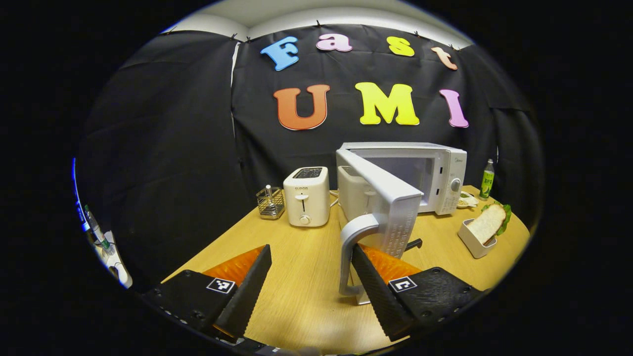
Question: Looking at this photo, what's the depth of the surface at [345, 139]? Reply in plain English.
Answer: About 76.1 centimeters from the camera.

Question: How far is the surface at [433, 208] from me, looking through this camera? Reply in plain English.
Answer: It's 38.3 centimeters away.

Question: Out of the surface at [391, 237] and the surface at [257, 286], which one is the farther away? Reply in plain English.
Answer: the surface at [391, 237]

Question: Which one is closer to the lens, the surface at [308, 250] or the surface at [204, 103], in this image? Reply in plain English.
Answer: I'd say the surface at [308, 250].

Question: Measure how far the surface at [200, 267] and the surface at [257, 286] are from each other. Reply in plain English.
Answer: Looks like 31.0 centimeters.

